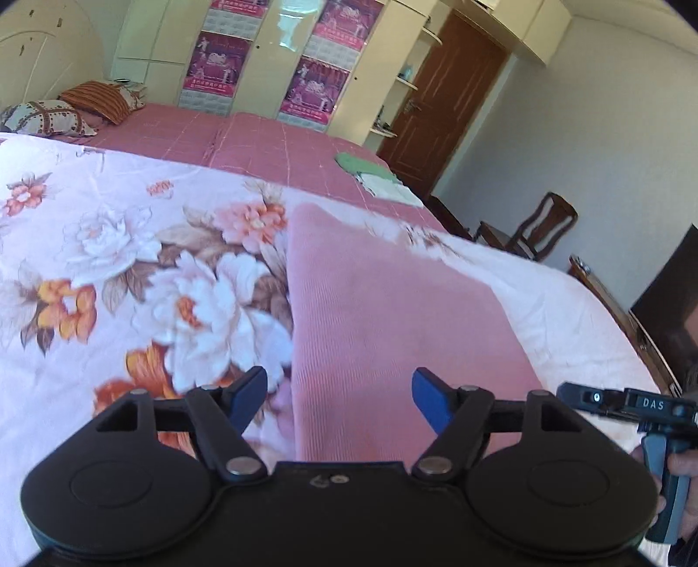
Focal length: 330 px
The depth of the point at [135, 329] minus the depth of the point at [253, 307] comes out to -6.7 centimeters.
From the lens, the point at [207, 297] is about 24.3 centimeters away.
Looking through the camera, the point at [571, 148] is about 197.5 centimeters away.
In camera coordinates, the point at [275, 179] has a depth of 105.3 centimeters.
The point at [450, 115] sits 285.8 centimeters from the camera.
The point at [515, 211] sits 255.9 centimeters from the camera.
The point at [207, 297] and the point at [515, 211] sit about 295.0 centimeters from each other.
